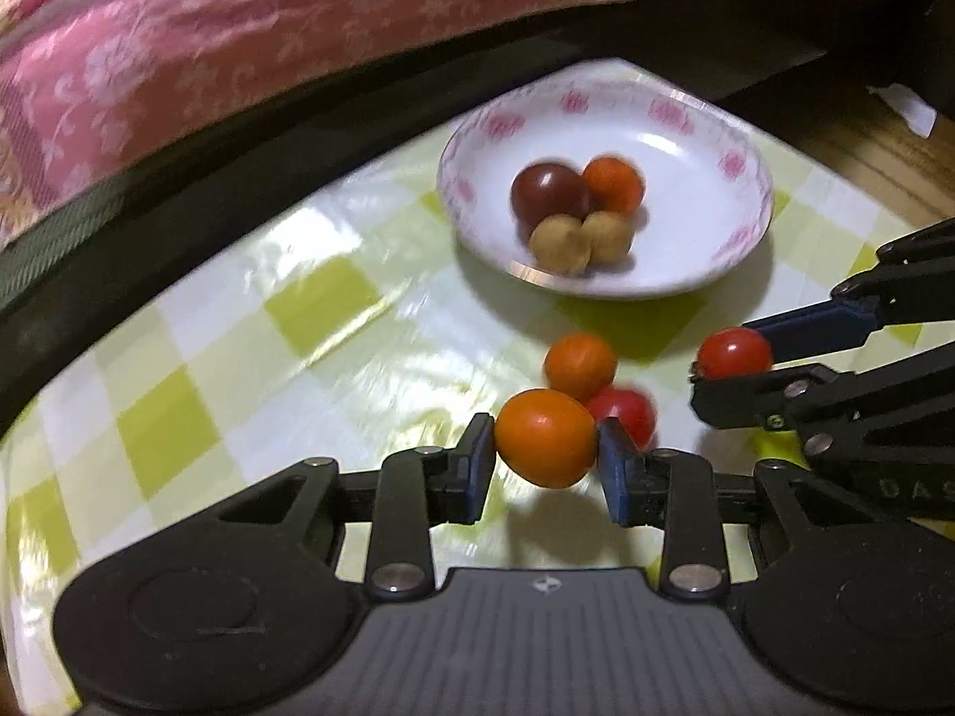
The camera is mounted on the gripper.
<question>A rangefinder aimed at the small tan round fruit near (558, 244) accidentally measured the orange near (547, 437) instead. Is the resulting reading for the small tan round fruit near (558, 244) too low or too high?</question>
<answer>too low</answer>
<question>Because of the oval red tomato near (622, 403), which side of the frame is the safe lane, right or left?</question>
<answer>left</answer>
